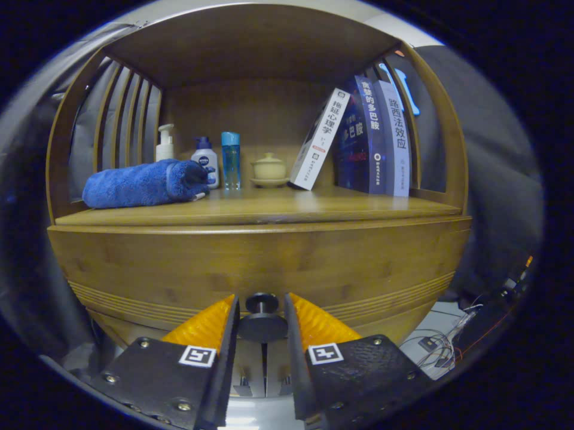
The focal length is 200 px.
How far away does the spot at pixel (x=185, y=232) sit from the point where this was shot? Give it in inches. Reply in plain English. The range from the camera to the spot at pixel (x=185, y=232) is 5.1 inches.
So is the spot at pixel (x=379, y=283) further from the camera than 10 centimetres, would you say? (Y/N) Y
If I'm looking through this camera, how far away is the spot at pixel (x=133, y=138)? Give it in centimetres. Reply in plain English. In camera coordinates, the spot at pixel (x=133, y=138) has a depth of 28.4 centimetres.
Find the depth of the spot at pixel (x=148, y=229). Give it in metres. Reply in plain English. The spot at pixel (x=148, y=229) appears at a camera distance of 0.128 metres.
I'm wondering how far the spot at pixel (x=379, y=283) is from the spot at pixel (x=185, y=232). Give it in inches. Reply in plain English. Going straight from the spot at pixel (x=185, y=232) to the spot at pixel (x=379, y=283) covers 7.0 inches.
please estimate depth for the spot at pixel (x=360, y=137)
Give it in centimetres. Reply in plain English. The depth of the spot at pixel (x=360, y=137) is 31.2 centimetres.
